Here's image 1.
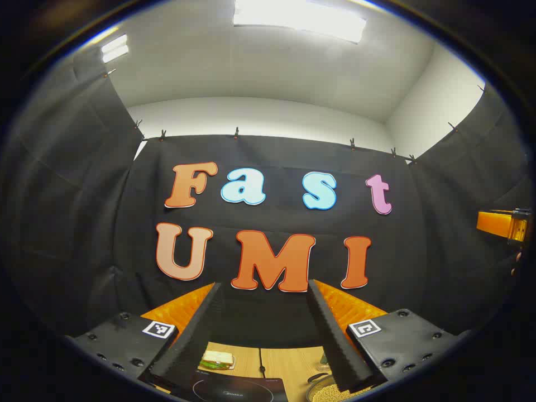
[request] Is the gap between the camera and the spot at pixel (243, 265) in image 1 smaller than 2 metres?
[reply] Yep
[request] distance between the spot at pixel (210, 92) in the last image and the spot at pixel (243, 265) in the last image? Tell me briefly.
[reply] Looks like 2.56 metres.
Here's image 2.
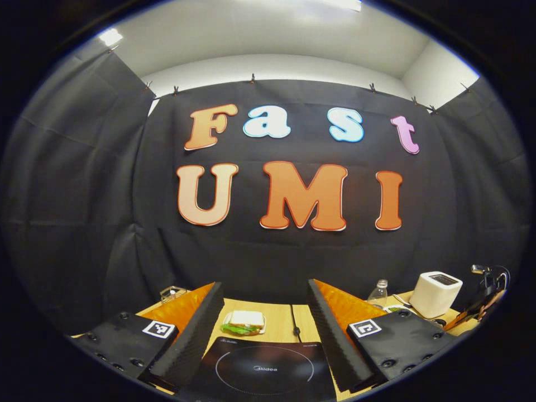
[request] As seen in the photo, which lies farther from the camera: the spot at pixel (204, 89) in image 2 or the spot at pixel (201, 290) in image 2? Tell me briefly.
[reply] That's the spot at pixel (204, 89) in image 2.
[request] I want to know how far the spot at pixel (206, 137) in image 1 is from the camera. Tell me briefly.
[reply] Roughly 1.13 metres.
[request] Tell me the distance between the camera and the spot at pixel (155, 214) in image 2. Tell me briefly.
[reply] About 0.81 metres from the camera.
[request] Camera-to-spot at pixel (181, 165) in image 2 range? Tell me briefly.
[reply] Estimated at 0.84 metres.
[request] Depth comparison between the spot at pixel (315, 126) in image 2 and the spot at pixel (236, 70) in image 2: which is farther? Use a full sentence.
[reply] The more distant is the spot at pixel (236, 70) in image 2.
